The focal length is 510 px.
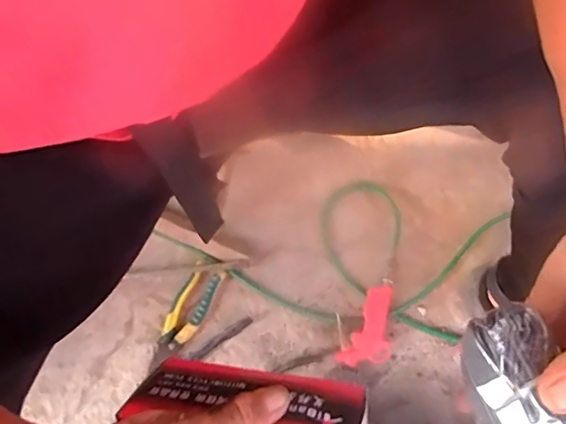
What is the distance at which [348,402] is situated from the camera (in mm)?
324

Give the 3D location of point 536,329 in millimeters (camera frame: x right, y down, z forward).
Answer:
(137, 63, 270)

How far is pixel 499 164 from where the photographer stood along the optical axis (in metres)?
0.832

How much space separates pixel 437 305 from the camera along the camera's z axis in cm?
76.8

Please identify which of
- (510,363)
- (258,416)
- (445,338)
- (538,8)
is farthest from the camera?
(445,338)

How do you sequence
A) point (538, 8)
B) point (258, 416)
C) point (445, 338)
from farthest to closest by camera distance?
1. point (445, 338)
2. point (538, 8)
3. point (258, 416)

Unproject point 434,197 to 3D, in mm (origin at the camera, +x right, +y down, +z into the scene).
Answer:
(252, -25, 841)

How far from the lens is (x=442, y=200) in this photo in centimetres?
83.7

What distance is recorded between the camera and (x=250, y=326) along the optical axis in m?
0.767

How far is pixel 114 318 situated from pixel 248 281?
0.694ft

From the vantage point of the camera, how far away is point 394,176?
864 millimetres

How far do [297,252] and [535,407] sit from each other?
56.1cm

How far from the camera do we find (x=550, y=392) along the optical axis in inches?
9.67

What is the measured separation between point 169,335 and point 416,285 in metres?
0.381

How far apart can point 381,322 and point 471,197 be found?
0.863 feet

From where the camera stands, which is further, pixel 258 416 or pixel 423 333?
pixel 423 333

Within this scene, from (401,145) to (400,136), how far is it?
1.8 centimetres

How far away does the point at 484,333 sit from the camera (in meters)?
0.280

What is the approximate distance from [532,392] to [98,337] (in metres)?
0.677

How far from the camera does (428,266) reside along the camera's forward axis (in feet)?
2.608

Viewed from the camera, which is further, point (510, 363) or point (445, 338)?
point (445, 338)

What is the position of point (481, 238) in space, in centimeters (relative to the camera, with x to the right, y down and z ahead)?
(31.1, 4.1, 78.8)

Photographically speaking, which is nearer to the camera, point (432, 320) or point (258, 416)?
point (258, 416)
